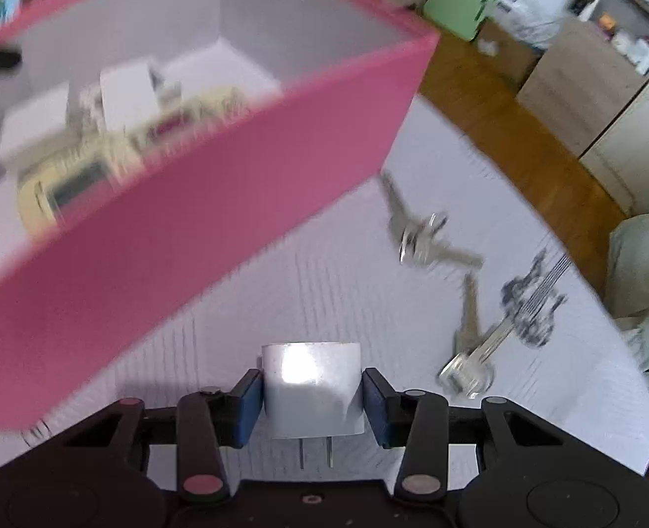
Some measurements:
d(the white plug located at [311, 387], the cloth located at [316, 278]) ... 8.9 centimeters
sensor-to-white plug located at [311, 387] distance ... 12.5 centimeters
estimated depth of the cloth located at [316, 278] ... 20.6 centimeters
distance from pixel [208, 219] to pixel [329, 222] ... 9.5 centimeters
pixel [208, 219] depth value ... 13.9 centimeters
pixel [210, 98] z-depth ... 20.8 centimeters
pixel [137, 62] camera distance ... 24.2 centimeters
